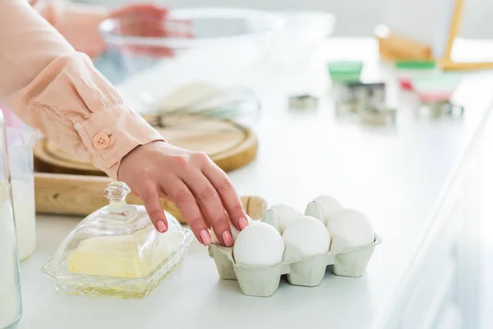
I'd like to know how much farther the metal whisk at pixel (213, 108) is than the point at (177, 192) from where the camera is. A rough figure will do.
51 centimeters
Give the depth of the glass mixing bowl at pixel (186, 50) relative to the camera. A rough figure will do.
146 centimeters
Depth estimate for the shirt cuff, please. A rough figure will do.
107 centimeters
